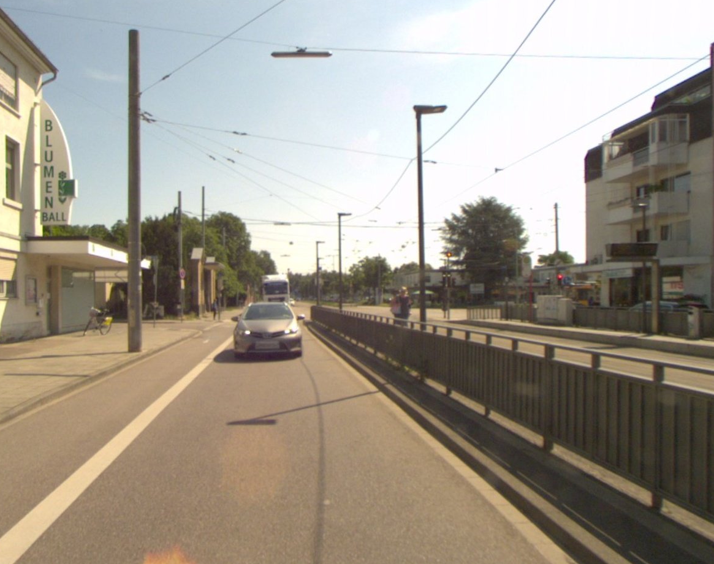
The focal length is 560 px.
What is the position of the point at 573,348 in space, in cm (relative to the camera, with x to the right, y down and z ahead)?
(681, 225, 1960)

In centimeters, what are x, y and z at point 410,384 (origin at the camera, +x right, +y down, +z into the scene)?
(79, 178, 975)

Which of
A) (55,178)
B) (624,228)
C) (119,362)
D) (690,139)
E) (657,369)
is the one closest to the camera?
(119,362)

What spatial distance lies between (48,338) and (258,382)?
1227 cm

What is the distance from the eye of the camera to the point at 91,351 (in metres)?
15.4

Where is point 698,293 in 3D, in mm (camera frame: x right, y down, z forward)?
(18256, 741, 34307)

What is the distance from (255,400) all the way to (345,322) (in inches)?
415

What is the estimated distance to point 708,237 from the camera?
110ft

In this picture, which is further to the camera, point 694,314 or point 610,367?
point 694,314

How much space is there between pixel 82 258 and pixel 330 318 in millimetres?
10468

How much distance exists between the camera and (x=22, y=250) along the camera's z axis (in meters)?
17.0

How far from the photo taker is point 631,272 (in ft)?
122

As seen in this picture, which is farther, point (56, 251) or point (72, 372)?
point (56, 251)

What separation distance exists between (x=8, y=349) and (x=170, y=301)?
71.1 feet

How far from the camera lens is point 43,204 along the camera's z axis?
18.5 metres

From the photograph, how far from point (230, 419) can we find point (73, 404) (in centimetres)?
302

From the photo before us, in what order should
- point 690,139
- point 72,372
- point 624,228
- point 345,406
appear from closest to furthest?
point 345,406
point 72,372
point 690,139
point 624,228

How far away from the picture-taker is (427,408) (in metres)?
7.83

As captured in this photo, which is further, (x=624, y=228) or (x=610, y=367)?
(x=624, y=228)

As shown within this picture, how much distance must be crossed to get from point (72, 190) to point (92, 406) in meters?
13.1

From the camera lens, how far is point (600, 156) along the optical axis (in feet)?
143

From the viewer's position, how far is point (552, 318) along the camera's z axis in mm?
28553

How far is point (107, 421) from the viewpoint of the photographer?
727 centimetres
